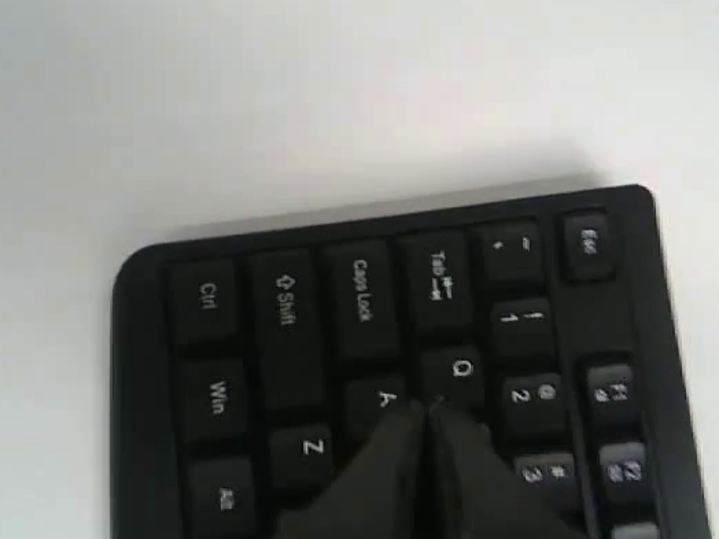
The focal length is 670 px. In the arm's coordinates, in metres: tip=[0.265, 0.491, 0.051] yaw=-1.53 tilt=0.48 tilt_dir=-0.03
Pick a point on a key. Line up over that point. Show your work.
Key: at (361, 264)
Spot straight below the gripper: (409, 447)
Offset right in the image ≈ -0.013 m
Offset up in the image ≈ 0.048 m
Image right, in the arm's axes = (cos(yaw), sin(yaw)) = (cos(-1.53), sin(-1.53)) = (0.041, -0.999)
Image up, in the arm's axes = (-sin(yaw), cos(yaw)) = (0.999, 0.041)
Move = offset right × image right + offset up × image up = -0.013 × (0.041, -0.999) + 0.048 × (0.999, 0.041) = (0.047, 0.015) m
New position = tip + move = (0.265, 0.491) + (0.047, 0.015) = (0.312, 0.506) m
Length of the move = √(0.047² + 0.015²) = 0.049 m
Already lined up (within 0.02 m)? 0.049 ≥ 0.02, so no
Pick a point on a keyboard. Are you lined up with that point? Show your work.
Keyboard: at (268, 346)
Spot straight below the gripper: (409, 447)
Offset right in the image ≈ -0.036 m
Offset up in the image ≈ 0.026 m
Image right, in the arm's axes = (cos(yaw), sin(yaw)) = (cos(-1.53), sin(-1.53)) = (0.041, -0.999)
Image up, in the arm's axes = (-sin(yaw), cos(yaw)) = (0.999, 0.041)
Move = offset right × image right + offset up × image up = -0.036 × (0.041, -0.999) + 0.026 × (0.999, 0.041) = (0.024, 0.037) m
New position = tip + move = (0.265, 0.491) + (0.024, 0.037) = (0.289, 0.528) m
Length of the move = √(0.024² + 0.037²) = 0.044 m
Lined up (within 0.02 m)? 0.044 ≥ 0.02, so no
